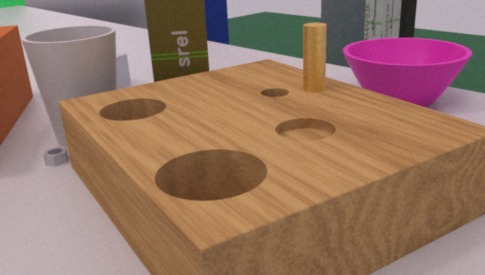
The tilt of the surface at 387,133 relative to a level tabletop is 0°.
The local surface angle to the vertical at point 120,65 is 0°.
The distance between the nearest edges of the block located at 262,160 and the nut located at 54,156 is 0.009 meters.
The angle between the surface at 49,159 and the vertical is 0°.
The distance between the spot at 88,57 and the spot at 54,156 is 0.079 meters.
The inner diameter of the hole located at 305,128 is 0.034 meters.
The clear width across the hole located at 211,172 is 0.054 meters.
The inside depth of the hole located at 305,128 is 0.007 meters.
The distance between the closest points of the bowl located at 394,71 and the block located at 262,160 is 0.067 meters.
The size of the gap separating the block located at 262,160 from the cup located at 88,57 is 0.021 meters.
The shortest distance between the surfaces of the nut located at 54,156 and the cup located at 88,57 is 0.015 meters.
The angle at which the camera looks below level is 23°.
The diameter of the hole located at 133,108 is 0.044 meters.
